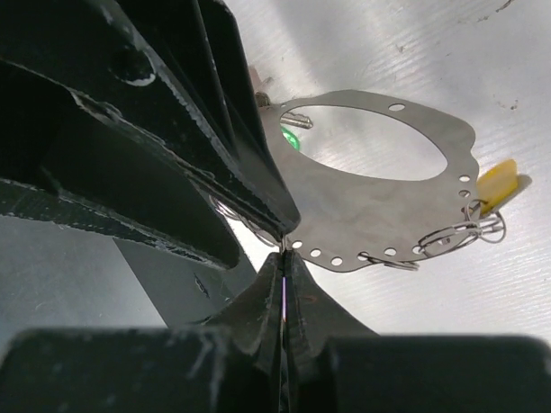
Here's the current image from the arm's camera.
### Check the photo: how much farther is the green tag at (291, 139) than the surface at (292, 298)?
172 mm

### Q: distance between the green tag at (291, 139) and the surface at (404, 289)?
134 mm

### Give me the range from the camera to the surface at (114, 50).
75 mm

### distance from camera to the surface at (404, 289)?
276 mm

### Estimate depth: the surface at (17, 189).
96 mm

